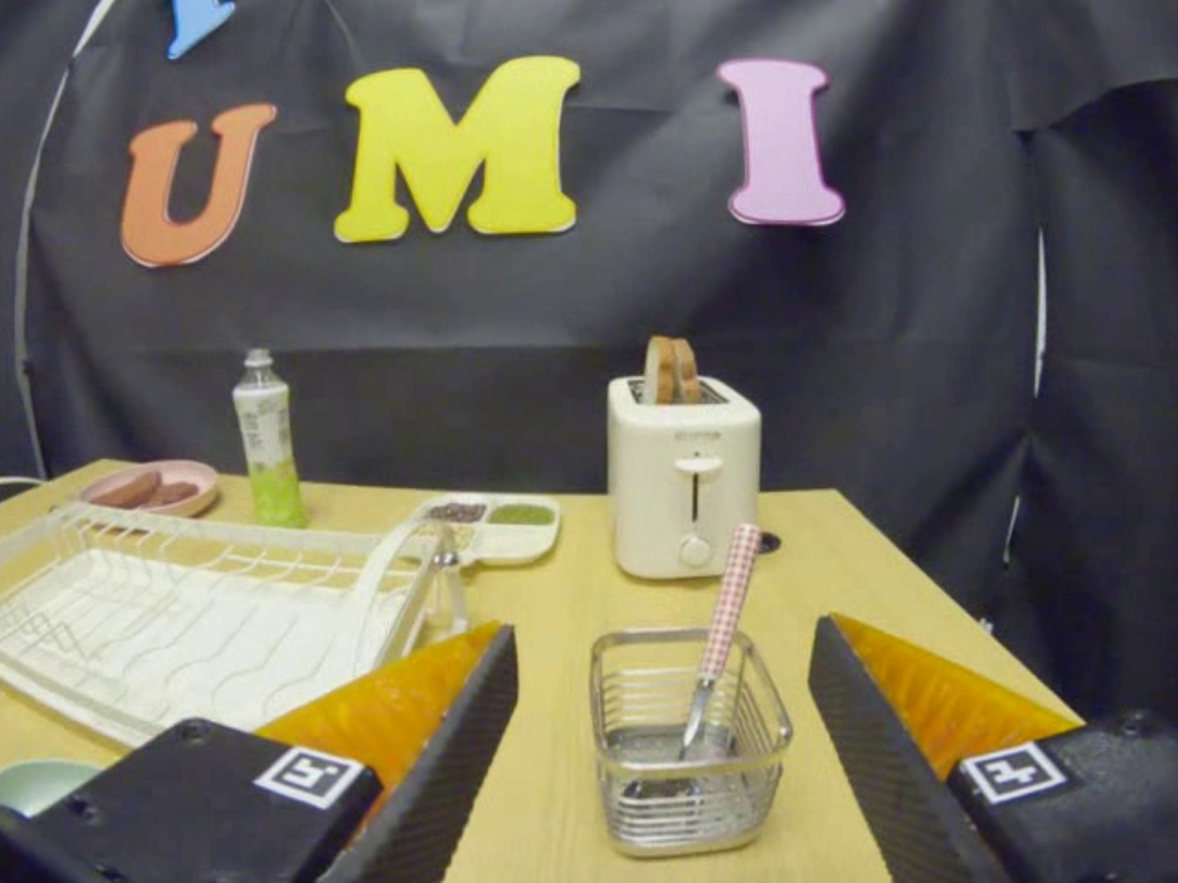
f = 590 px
Taking horizontal pixel position as a number rising toward the right, does the slim bottle at x=263, y=395 score higher than the boxy cream toaster?
No.
In a copy of this image mirrored top-to-bottom, is the slim bottle at x=263, y=395 to the left or right of the boxy cream toaster?
Left.
Would swinging the camera left bring the plate at x=182, y=472 closer to the middle of the image?
Yes.
